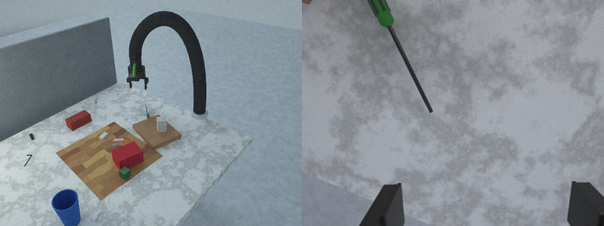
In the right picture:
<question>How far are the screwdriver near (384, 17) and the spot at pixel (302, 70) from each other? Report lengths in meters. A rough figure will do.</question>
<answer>0.09m</answer>
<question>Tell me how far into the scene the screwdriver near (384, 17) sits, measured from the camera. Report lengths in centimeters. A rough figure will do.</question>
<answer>17cm</answer>
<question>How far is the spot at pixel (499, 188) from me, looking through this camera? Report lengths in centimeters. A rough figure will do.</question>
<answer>22cm</answer>
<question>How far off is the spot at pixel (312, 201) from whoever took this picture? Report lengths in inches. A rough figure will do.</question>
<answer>43in</answer>
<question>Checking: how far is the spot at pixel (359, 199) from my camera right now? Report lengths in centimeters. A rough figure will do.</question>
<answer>107cm</answer>
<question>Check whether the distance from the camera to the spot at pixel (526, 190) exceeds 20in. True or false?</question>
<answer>False</answer>
